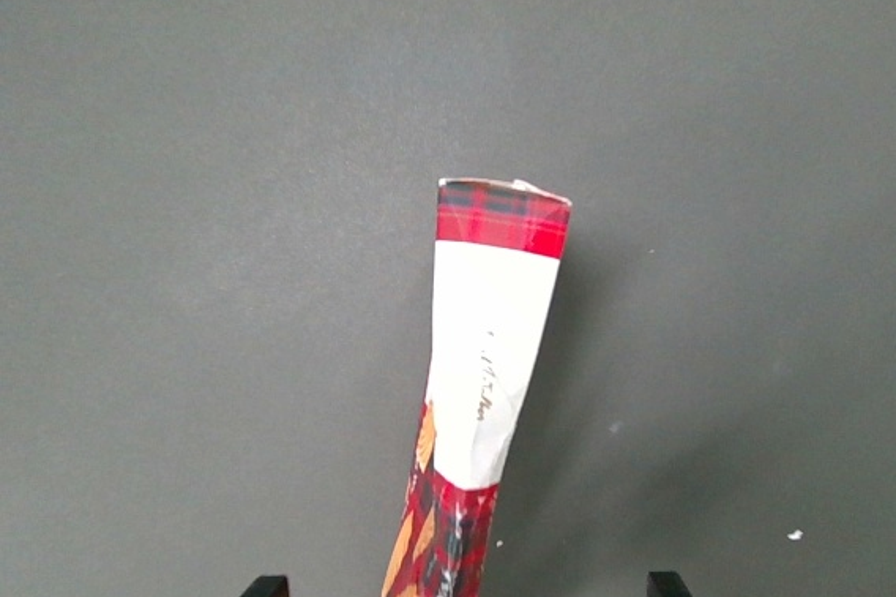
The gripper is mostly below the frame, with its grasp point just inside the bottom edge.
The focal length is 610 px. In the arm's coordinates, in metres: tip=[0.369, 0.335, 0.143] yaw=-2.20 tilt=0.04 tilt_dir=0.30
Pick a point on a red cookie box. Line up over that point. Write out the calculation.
Red cookie box: at (464, 471)
Going straight down, the gripper lands at: (473, 536)
Gap right in the image ~ -0.001 m
Gap up in the image ~ 0.022 m
Image right, in the arm's axes = (cos(yaw), sin(yaw)) = (cos(-2.20), sin(-2.20)) = (-0.589, -0.808)
Image up, in the arm's axes = (-sin(yaw), cos(yaw)) = (0.808, -0.589)
Move = gap right * image right + gap up * image up = -0.001 * (-0.589, -0.808) + 0.022 * (0.808, -0.589) = (0.018, -0.012) m
Target = tip + move = (0.369, 0.335) + (0.018, -0.012) = (0.387, 0.323) m
Length of the move = sqrt(0.018**2 + (-0.012)**2) = 0.022 m
Lined up before the move (within 0.02 m)? 0.022 >= 0.02, so no
